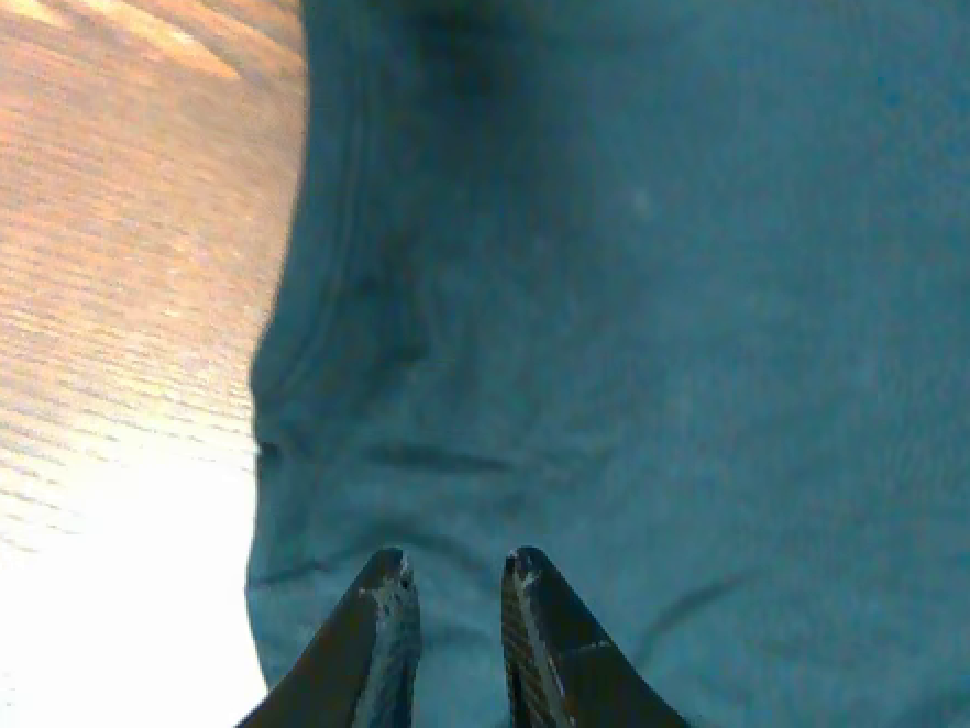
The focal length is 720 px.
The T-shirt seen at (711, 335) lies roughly 220 millimetres from the fingertips.
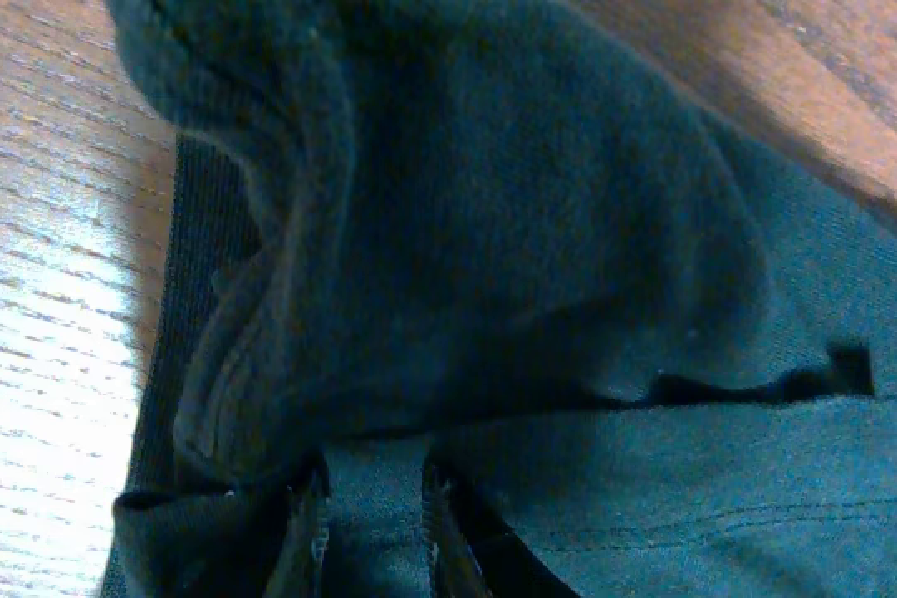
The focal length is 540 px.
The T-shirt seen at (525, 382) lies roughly 34 millimetres from the fingertips.
